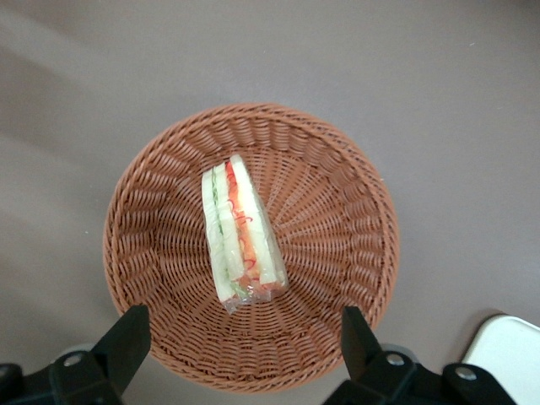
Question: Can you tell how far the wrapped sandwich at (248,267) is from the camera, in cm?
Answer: Looks like 25 centimeters.

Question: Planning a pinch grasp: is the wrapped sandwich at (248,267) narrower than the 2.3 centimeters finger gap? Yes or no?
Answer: no

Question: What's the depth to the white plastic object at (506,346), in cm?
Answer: 40 centimeters or so.

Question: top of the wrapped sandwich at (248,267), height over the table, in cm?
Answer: Its top is 13 centimeters up.

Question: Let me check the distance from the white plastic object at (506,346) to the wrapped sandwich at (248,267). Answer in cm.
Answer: 36 centimeters or so.

